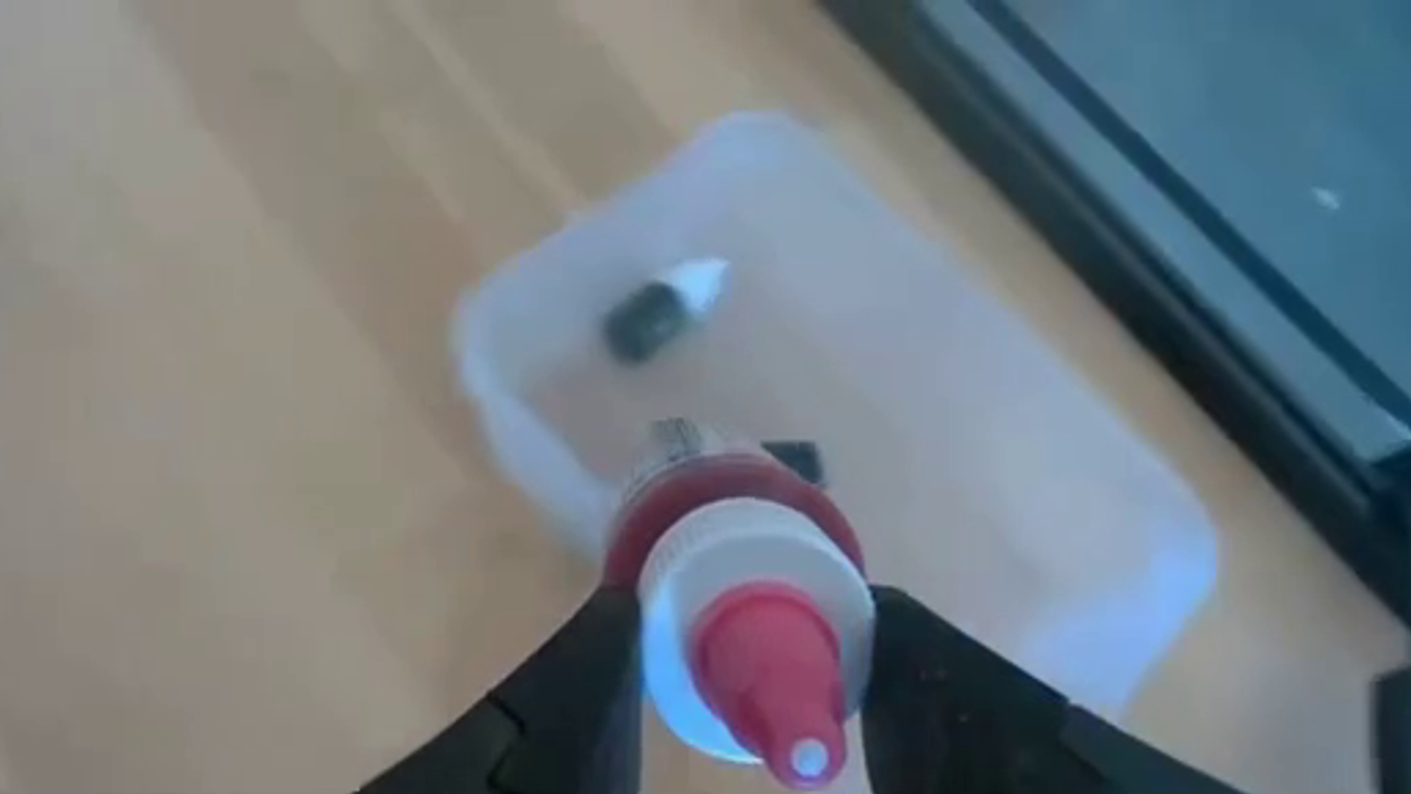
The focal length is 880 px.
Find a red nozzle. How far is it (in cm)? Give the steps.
Location: (767, 677)
Edges: (699, 688), (842, 681)
Size in pixels = √((842 − 699)² + (688 − 681)²) = 143 px
Real size ≈ 1.4 cm
Distance = focal length × real size / size in pixels = 880 × 1.4 / 143 = 8.6 cm
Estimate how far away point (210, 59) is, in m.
0.306
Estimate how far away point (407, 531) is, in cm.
26.3
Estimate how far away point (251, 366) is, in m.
0.271
